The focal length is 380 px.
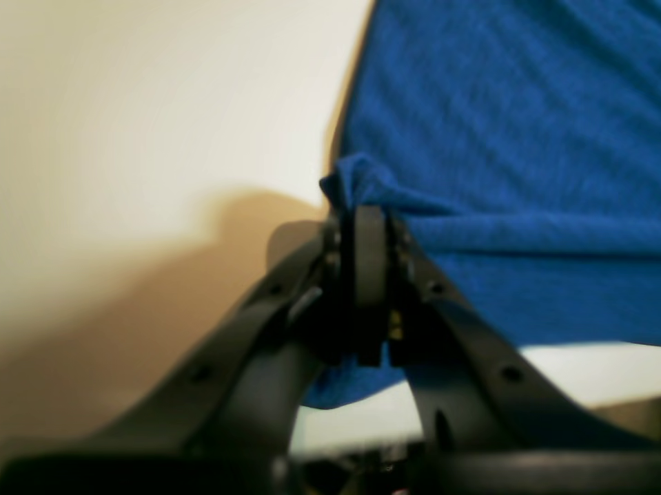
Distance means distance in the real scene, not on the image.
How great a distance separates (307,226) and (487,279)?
83 mm

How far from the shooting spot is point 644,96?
20.0 centimetres

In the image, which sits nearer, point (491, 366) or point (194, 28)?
point (491, 366)

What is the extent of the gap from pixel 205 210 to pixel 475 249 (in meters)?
0.11

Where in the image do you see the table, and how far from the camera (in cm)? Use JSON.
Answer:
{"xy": [118, 124], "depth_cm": 15.2}

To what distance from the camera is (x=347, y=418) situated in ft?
0.51

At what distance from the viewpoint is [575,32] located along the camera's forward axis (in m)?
0.20

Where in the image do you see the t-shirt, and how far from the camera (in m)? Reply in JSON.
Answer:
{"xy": [567, 173], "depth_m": 0.181}

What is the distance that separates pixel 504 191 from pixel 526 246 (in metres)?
0.03

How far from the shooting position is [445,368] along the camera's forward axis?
7.2cm

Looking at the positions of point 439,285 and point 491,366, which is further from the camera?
point 439,285

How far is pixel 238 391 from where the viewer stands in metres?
0.06

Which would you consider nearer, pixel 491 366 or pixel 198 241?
pixel 491 366

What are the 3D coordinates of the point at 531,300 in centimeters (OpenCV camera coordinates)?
(9.3, 2.5, 16.6)

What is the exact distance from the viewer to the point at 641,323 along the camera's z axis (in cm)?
17.7

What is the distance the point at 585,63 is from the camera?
19.5 centimetres

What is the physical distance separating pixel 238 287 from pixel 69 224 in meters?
0.06

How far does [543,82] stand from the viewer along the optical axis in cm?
18.6

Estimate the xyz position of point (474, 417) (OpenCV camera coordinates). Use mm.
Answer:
(24, 28, 60)
